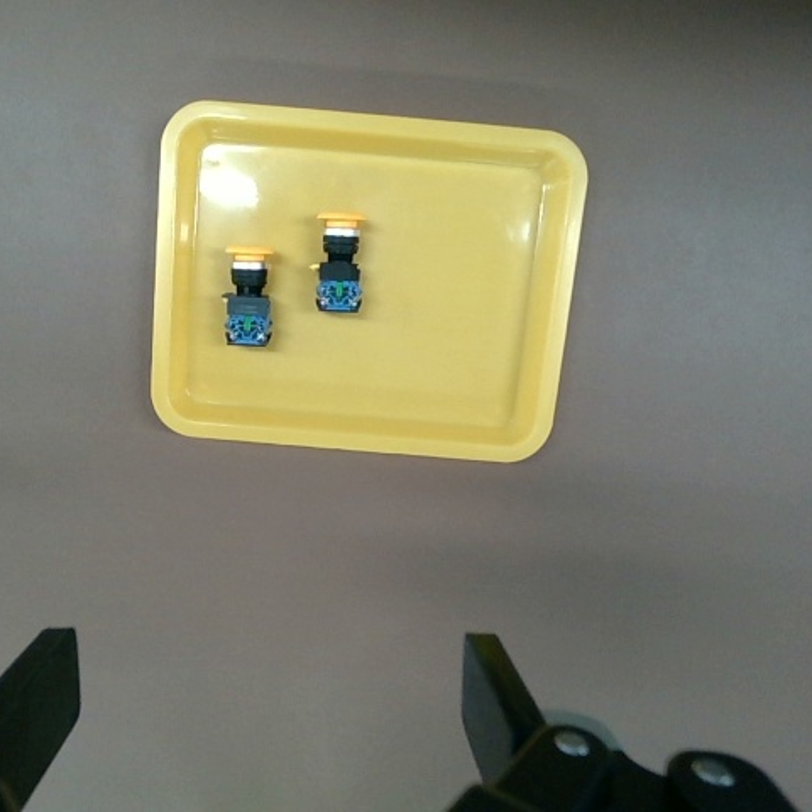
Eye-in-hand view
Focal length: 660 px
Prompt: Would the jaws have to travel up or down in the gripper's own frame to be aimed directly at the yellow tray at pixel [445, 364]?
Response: The gripper should go up.

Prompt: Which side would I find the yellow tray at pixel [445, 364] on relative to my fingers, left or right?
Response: For the yellow tray at pixel [445, 364], it's right.

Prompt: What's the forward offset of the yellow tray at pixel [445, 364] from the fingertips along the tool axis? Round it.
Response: Around 16 inches forward.

